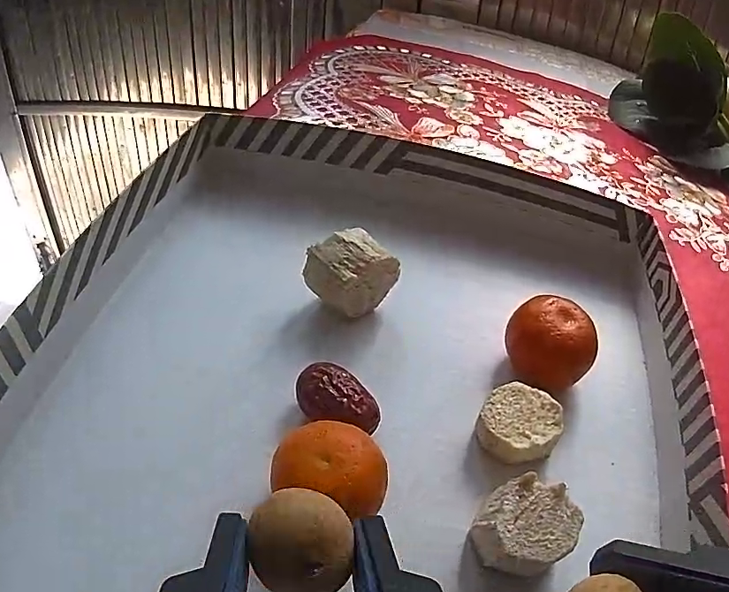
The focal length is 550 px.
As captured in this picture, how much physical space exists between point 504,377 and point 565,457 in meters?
0.037

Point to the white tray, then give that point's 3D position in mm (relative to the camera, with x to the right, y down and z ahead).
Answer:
[146, 322], at (-81, 8, 193)

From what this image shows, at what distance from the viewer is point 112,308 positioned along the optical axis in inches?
7.72

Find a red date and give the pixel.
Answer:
(336,395)

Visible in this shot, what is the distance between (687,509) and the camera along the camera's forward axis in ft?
0.466

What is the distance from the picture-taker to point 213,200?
0.251 m

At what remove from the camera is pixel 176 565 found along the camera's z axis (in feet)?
0.422

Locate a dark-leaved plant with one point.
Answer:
(689, 93)

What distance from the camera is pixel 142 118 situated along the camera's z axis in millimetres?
862

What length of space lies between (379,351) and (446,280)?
0.051 metres

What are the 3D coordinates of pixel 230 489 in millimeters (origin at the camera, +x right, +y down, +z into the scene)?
(-39, 56, 149)

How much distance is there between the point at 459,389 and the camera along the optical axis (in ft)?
0.614

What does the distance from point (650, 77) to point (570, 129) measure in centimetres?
11.0

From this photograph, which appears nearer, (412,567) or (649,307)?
(412,567)

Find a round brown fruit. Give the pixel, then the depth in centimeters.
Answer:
(302, 545), 10.0 centimeters

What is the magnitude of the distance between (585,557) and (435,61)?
42.5cm

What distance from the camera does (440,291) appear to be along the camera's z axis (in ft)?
0.731

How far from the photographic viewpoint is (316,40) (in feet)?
2.342

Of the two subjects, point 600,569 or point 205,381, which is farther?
point 205,381

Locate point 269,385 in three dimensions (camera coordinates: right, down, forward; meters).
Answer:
(-0.032, 0.030, 0.178)

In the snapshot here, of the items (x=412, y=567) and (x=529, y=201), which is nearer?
(x=412, y=567)
